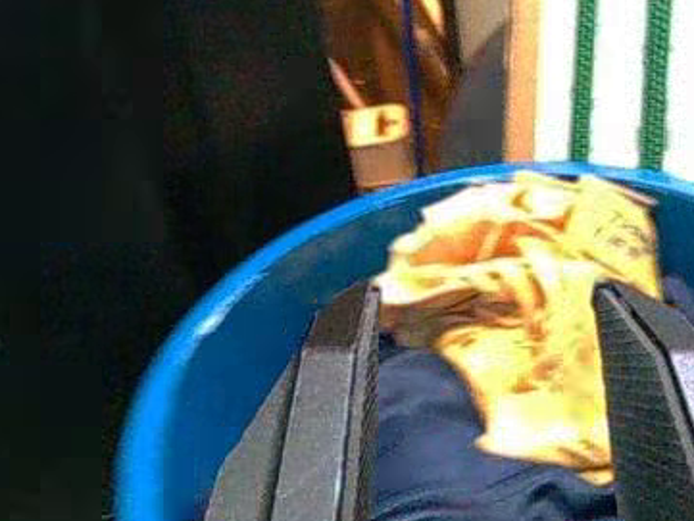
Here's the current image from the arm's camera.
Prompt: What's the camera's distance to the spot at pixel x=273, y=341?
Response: 0.388 m

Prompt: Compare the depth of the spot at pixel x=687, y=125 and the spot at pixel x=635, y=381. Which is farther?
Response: the spot at pixel x=687, y=125

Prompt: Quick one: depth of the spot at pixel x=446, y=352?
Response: 0.373 m

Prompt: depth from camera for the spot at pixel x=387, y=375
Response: 0.360 m

